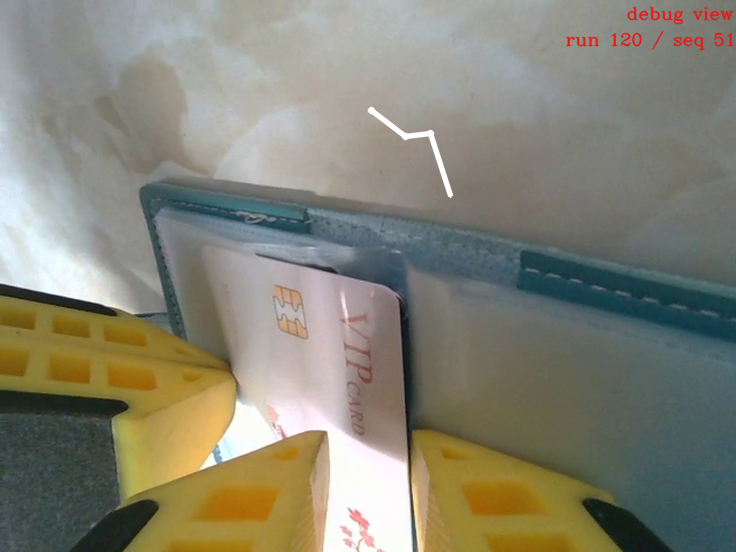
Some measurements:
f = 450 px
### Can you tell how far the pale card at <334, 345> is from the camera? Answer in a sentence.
I'd estimate 9.3 centimeters.

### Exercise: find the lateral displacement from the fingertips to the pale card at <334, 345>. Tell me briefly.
Approximately 0.8 centimeters left.

